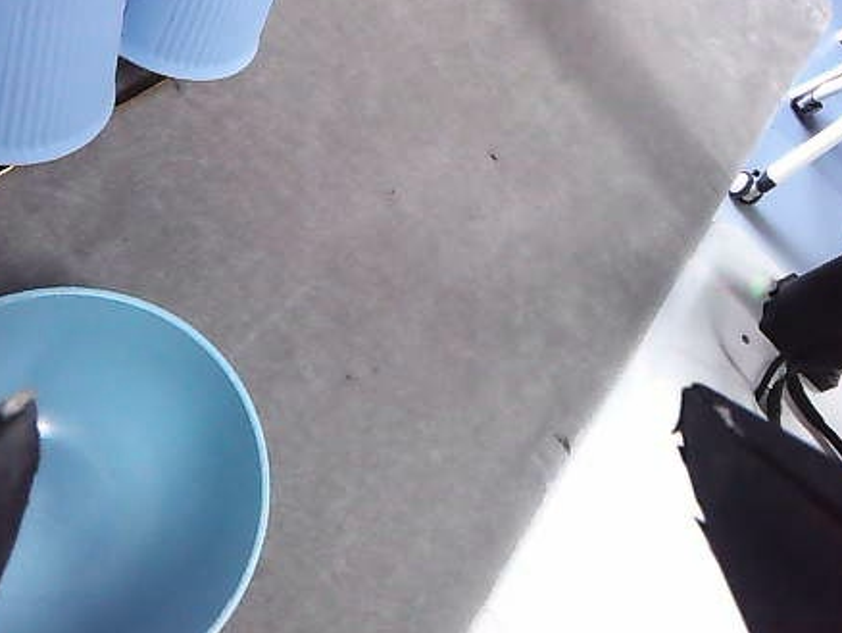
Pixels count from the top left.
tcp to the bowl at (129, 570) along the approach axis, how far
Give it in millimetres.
Around 125 mm.
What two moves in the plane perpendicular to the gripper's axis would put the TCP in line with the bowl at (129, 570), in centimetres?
7.7 cm left; 14.4 cm down.
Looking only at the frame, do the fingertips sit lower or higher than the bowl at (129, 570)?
Higher.
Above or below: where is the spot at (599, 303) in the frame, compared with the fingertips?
Above.
